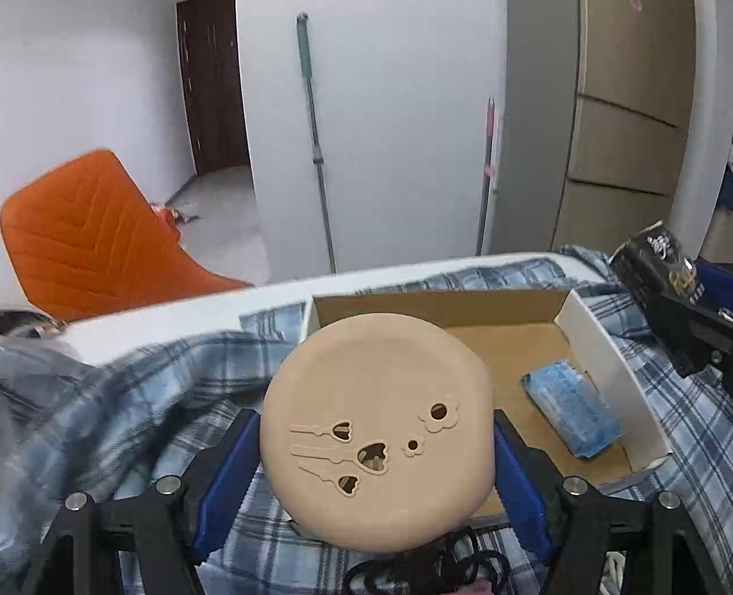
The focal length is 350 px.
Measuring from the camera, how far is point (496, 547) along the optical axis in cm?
15.5

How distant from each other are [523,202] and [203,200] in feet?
9.109

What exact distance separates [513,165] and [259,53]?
3.242 ft

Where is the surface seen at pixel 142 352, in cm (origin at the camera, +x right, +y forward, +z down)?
(-15.2, 20.3, 3.5)

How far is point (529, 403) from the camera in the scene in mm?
240

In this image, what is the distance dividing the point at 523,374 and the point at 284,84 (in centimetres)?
118.8

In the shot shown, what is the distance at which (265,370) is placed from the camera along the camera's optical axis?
0.814 feet

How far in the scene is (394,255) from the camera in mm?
1480

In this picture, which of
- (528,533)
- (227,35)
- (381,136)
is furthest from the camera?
(227,35)

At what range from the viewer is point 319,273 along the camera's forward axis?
1.493 metres

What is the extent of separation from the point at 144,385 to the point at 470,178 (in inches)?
53.47

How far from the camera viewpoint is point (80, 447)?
146 mm

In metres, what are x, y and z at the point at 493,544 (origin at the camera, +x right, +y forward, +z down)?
(0.073, 0.157, 0.141)

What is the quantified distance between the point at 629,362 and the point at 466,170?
46.31 inches

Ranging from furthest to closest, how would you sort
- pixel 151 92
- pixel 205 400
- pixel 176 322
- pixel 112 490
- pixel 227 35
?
pixel 227 35, pixel 151 92, pixel 176 322, pixel 205 400, pixel 112 490

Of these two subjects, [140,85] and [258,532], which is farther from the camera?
[140,85]

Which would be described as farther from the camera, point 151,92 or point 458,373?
point 151,92

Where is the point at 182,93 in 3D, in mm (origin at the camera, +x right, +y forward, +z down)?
(-1990, 2999, -2256)

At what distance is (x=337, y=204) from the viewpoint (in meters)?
1.325

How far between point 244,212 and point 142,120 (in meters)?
1.311

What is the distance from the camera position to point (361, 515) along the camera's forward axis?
88 millimetres

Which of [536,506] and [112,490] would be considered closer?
[536,506]

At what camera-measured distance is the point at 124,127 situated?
2008mm
